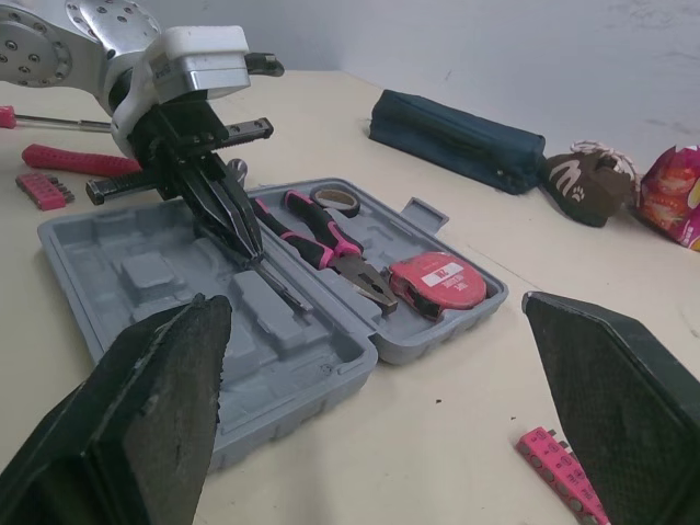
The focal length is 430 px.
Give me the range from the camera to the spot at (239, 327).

0.225 metres

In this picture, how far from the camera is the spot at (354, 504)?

0.173 metres

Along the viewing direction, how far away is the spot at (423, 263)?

0.300 metres

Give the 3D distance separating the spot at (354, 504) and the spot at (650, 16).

0.702 metres

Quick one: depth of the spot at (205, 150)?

0.269 metres

